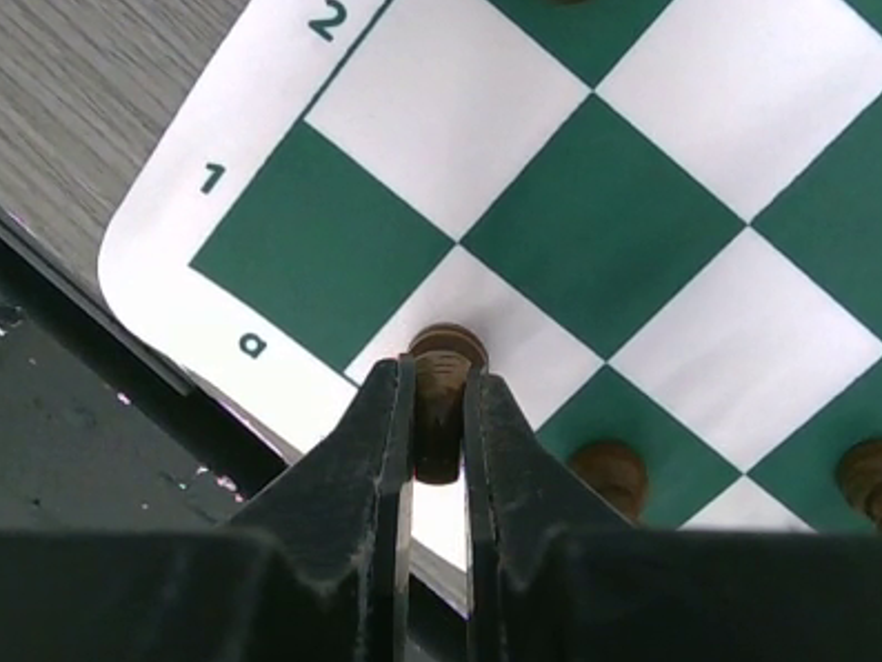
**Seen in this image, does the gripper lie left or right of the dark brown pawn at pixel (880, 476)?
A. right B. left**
B

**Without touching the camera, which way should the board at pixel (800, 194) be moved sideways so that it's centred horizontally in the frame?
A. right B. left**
B

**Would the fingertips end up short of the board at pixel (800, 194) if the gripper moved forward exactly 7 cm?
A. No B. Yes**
A

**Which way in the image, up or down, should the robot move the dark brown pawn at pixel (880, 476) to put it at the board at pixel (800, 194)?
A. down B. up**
B

